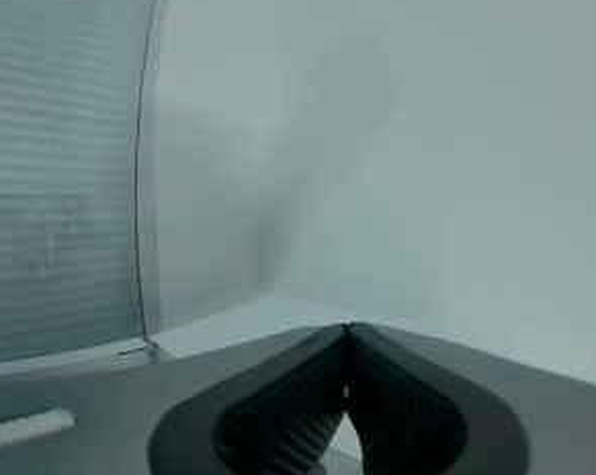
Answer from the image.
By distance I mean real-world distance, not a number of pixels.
The vector from pixel (404, 170) to pixel (508, 187) has a length of 19 cm.
Pixel (224, 119) has a depth from the camera of 71 cm.
Between pixel (580, 306) and pixel (144, 207), the object deeper in the scene is pixel (144, 207).
Taking pixel (508, 187) as the reference, pixel (373, 60) is farther away by 12 cm.
The estimated depth of pixel (211, 99) from the camera is 69 cm.
The estimated depth of pixel (404, 170) from the camera is 53 cm.
